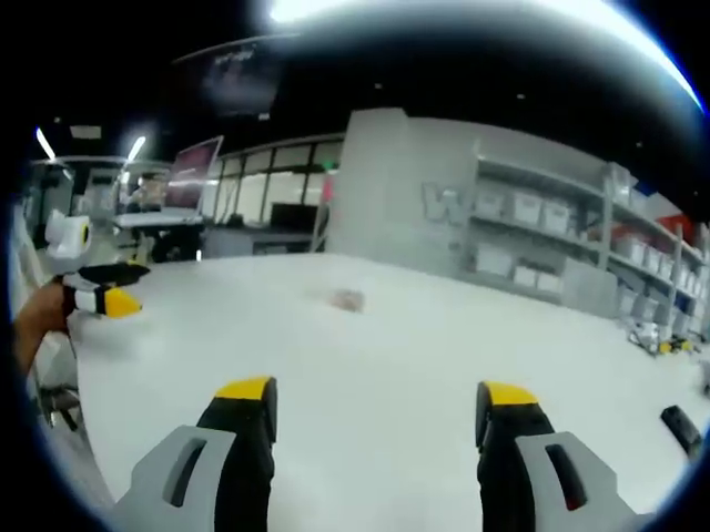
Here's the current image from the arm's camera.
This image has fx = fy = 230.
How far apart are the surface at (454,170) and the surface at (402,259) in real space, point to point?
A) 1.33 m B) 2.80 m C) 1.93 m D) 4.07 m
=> A)
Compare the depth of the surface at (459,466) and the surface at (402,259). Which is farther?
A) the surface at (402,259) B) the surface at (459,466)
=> A)
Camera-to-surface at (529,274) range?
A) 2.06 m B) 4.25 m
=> A)
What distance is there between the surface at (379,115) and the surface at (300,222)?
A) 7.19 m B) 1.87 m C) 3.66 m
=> B)
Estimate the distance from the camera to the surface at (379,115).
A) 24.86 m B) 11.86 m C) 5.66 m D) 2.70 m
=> D)
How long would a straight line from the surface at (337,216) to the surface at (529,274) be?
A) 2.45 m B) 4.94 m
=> A)
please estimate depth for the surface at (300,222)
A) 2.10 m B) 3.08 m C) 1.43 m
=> B)
